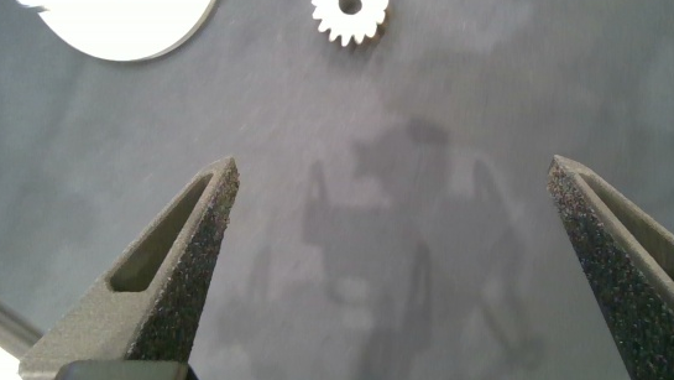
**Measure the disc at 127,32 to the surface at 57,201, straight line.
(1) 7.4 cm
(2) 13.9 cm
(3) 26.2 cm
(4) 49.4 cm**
(2)

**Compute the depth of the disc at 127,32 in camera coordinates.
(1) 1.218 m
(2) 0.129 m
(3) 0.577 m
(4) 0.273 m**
(4)

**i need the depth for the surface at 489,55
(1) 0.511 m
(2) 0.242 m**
(2)

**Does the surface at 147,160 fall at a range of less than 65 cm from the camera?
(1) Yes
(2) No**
(1)

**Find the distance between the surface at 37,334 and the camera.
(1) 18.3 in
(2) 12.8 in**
(2)

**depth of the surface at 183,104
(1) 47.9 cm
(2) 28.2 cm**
(2)

